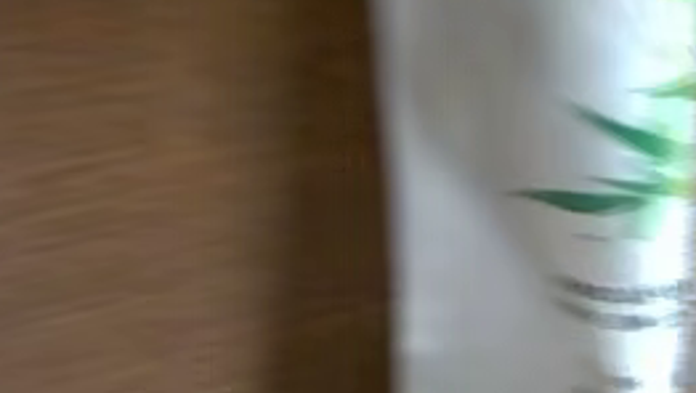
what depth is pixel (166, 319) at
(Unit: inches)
I'd estimate 6.1 inches.
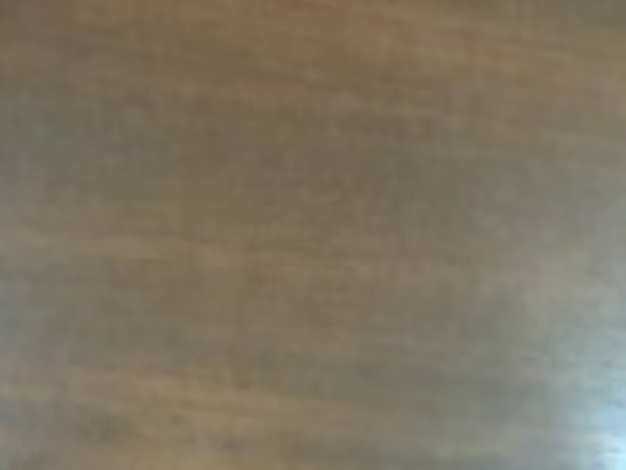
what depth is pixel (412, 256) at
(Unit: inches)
I'd estimate 15.4 inches.
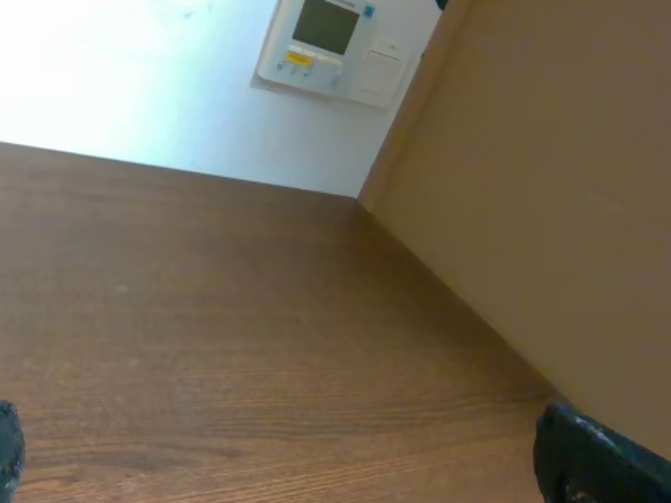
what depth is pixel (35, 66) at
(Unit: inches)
I'd estimate 19.4 inches.
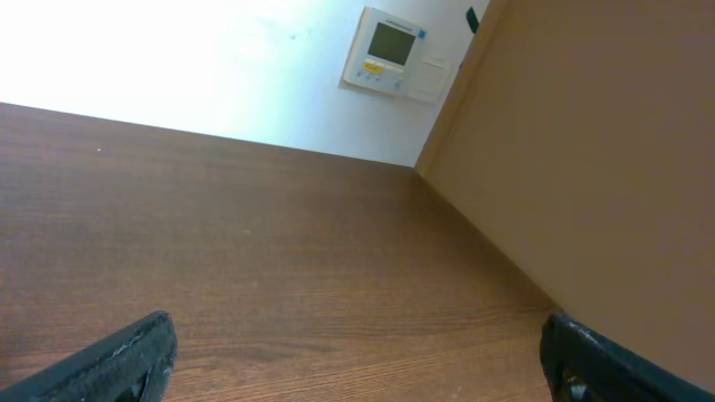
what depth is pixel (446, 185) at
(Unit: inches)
I'd estimate 28.3 inches.
